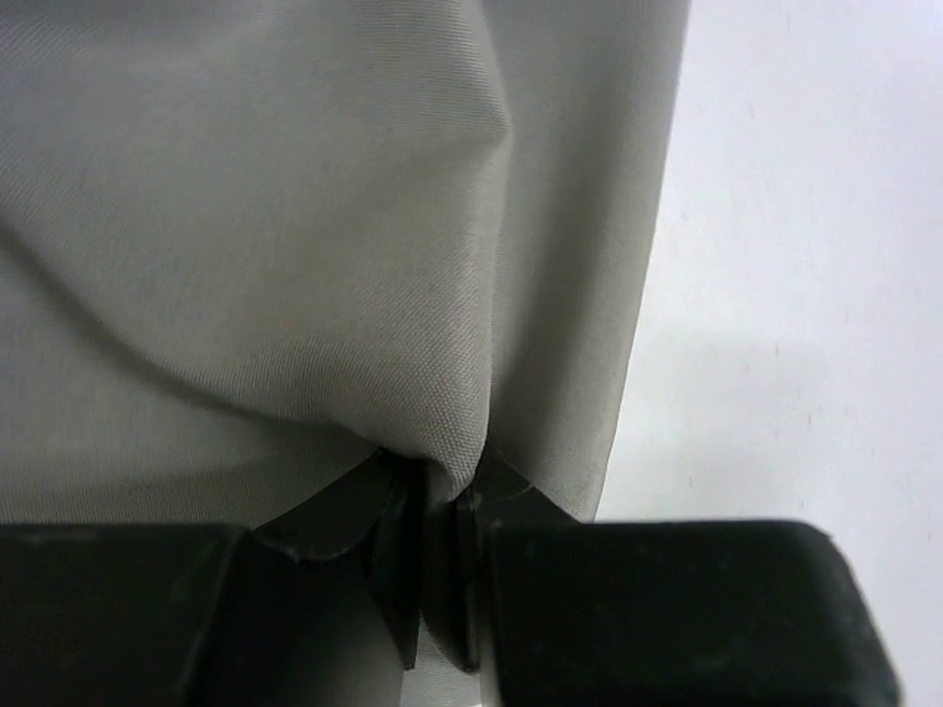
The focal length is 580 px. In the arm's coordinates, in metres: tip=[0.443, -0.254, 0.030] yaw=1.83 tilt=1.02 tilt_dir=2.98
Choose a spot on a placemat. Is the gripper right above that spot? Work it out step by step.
Placemat: pixel (341, 221)
Spot straight below the gripper: (421, 419)
Offset right in the image: about -0.024 m
Offset up in the image: about 0.052 m
Image right, in the arm's axes = (cos(yaw), sin(yaw)) = (cos(1.83), sin(1.83)) = (-0.256, 0.967)
Image up, in the arm's axes = (-sin(yaw), cos(yaw)) = (-0.967, -0.256)
Move = offset right * image right + offset up * image up = -0.024 * (-0.256, 0.967) + 0.052 * (-0.967, -0.256) = (-0.044, -0.037) m
Target = tip + move = (0.443, -0.254) + (-0.044, -0.037) = (0.399, -0.291) m
Distance to move = sqrt((-0.044)^2 + (-0.037)^2) = 0.057 m
Lined up (within 0.02 m)? 0.057 >= 0.02, so no
